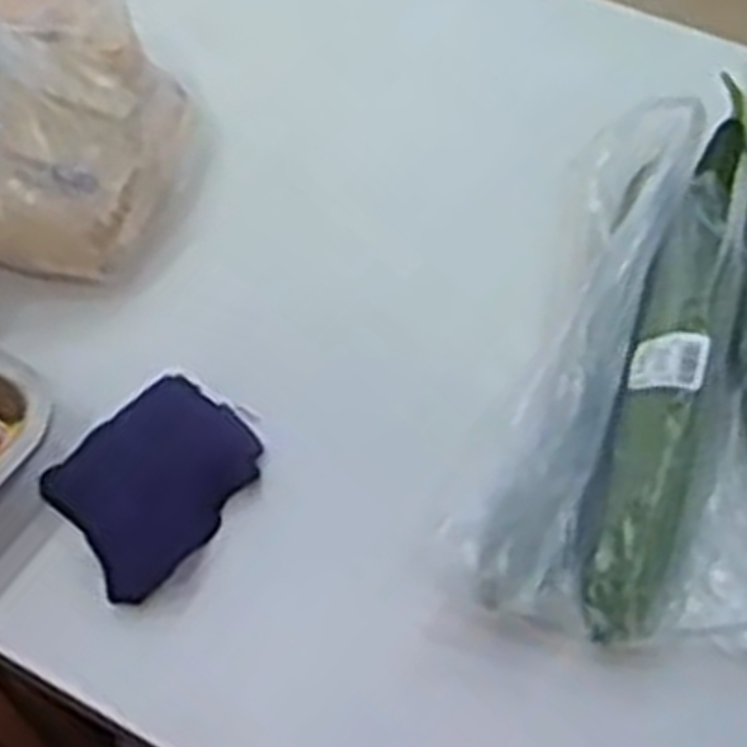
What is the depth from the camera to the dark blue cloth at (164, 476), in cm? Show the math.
Opposite edges: (104, 583), (261, 441)
Real size across the line of sight ≈ 11.9 cm
Size in pixels = √((261 - 104)² + (583 - 441)²) = 212 px
Focal length ≈ 1390 px
Distance from the camera = focal length × real size / size in pixels = 1390 × 11.9 / 212 = 78.0 cm
